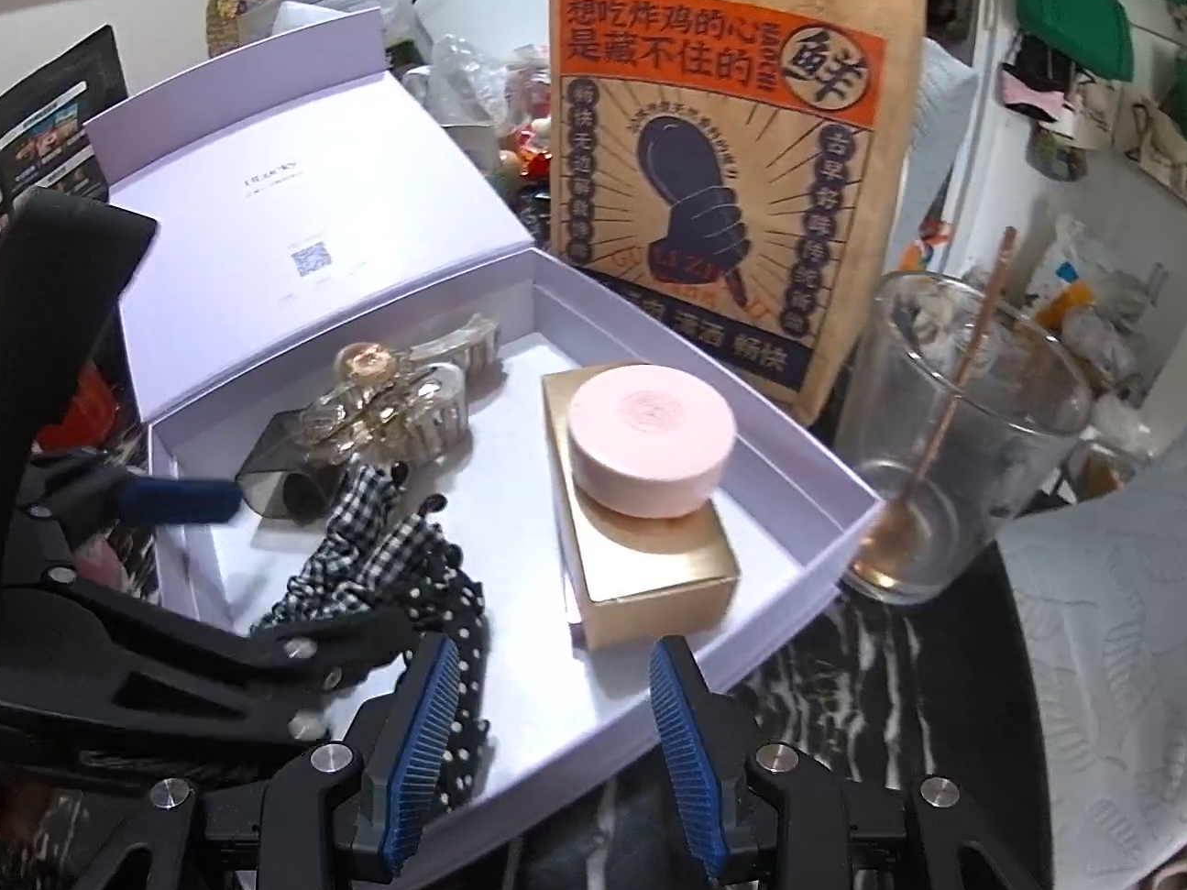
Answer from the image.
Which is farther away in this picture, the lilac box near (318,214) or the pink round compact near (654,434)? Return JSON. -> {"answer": "lilac box"}
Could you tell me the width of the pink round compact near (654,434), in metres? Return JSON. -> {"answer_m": 0.047}
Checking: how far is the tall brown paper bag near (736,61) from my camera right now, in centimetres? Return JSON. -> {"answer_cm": 15.7}
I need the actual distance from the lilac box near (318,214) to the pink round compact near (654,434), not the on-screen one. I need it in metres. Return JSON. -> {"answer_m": 0.235}
